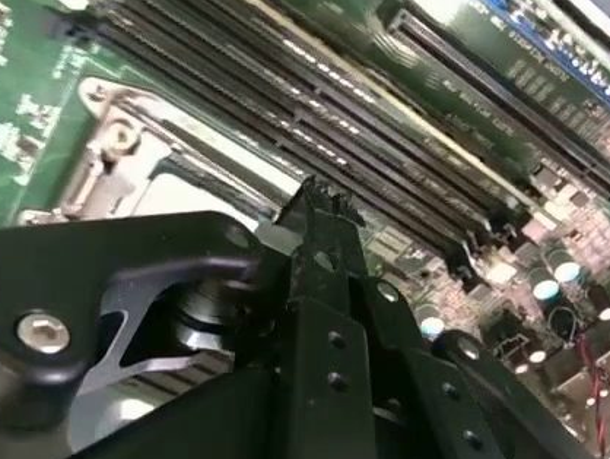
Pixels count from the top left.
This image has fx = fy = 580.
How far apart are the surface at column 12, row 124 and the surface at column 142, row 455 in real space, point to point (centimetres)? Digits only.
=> 14.8
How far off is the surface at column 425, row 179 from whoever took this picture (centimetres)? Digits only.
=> 18.7
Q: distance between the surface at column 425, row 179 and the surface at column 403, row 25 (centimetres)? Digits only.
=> 5.2
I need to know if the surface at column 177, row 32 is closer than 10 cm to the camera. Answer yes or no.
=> No
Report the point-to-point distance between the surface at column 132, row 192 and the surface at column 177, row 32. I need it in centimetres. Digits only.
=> 5.2
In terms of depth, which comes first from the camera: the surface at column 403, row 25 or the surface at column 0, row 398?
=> surface at column 0, row 398
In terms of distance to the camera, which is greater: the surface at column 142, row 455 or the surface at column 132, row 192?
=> surface at column 132, row 192
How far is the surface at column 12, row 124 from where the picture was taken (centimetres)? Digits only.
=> 17.8
